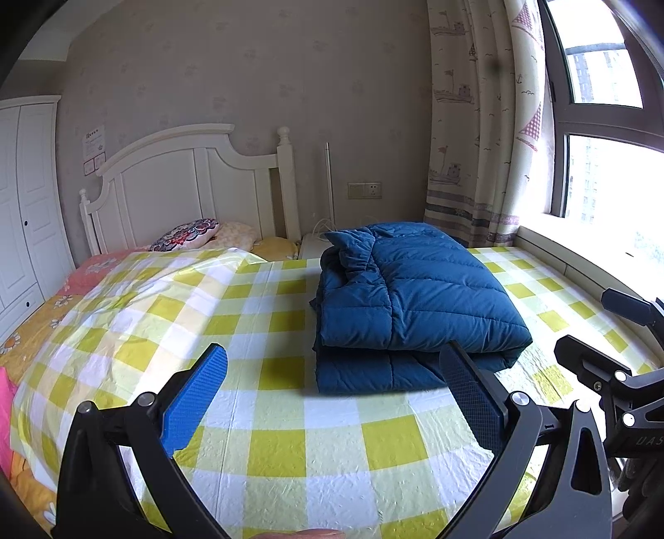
Q1. Which is farther away in this picture, the checked sheet located at 291,447 or the spot at 277,334?
A1. The spot at 277,334.

Q2. What depth does the camera see the blue puffer jacket located at 409,307 at?
A2. 24.2 cm.

Q3. Length of the straight line joining the checked sheet located at 291,447 and the blue puffer jacket located at 409,307?
A3. 18.2 cm.

Q4. Would you say the spot at 417,339 or the spot at 246,112 is farther from the camera?
A4. The spot at 246,112.

Q5. Judging from the image, how far is the spot at 277,334 from the spot at 417,339?
A5. 21.3 cm.

Q6. So how far away from us is the spot at 396,361 in this picture?
A6. 25.4 cm.

Q7. What distance is there between the spot at 239,336 and the spot at 243,222?
A7. 97.7 cm.

Q8. Camera-to-spot at 545,292 range?
A8. 40.3 cm.

